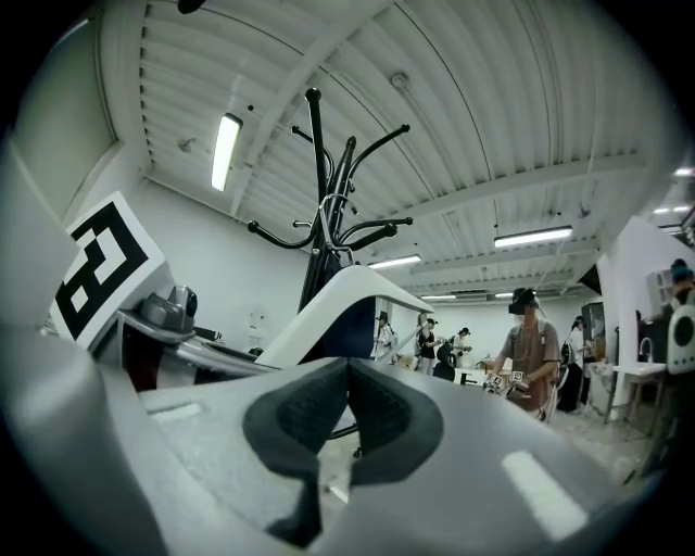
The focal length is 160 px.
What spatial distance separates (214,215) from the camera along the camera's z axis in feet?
8.226

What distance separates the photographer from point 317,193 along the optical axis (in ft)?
7.341

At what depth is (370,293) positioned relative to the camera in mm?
186

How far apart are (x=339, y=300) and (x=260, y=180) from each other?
2730 mm

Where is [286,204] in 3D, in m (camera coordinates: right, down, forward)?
(-1.068, -1.228, 2.556)

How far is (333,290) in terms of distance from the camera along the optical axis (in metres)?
0.157

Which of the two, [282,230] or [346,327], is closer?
[346,327]

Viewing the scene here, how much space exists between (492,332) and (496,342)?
273 millimetres

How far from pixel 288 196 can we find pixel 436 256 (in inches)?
122.40

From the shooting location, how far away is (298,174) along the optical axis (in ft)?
6.306

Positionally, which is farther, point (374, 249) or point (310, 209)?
point (374, 249)

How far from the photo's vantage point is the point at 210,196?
224.8 cm

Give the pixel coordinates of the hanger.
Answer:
(337, 292)

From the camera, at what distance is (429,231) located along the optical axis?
2.560 metres

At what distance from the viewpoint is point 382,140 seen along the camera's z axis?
1.098ft

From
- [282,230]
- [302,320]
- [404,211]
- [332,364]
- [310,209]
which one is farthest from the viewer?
[282,230]

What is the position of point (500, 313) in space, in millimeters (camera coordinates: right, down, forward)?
(3862, 929, 3279)

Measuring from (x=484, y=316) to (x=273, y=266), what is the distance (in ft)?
17.389
